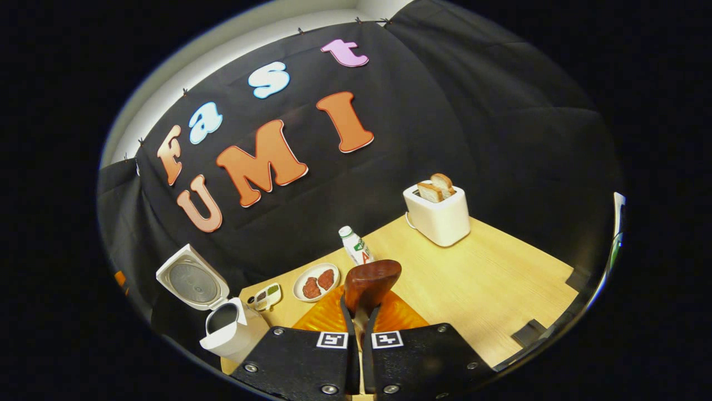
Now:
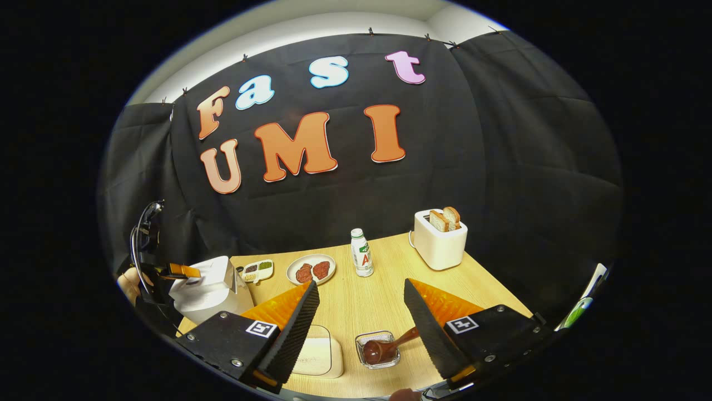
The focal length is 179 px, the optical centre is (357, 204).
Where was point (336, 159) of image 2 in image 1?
[304, 162]
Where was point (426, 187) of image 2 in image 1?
[407, 164]
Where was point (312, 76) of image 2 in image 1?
[254, 88]
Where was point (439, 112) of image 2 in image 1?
[392, 85]
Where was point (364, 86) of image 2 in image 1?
[309, 82]
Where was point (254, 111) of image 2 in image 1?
[209, 140]
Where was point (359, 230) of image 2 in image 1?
[347, 228]
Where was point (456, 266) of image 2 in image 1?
[467, 236]
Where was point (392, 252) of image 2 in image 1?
[394, 240]
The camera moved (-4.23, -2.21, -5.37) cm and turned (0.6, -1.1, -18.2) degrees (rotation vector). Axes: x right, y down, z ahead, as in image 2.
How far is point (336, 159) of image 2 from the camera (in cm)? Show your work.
In image 1: (304, 162)
Lens distortion: too large to triangulate
Estimated depth: about 74.0 cm
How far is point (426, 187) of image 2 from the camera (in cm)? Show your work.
In image 1: (407, 164)
Lens distortion: too large to triangulate
Estimated depth: about 79.5 cm
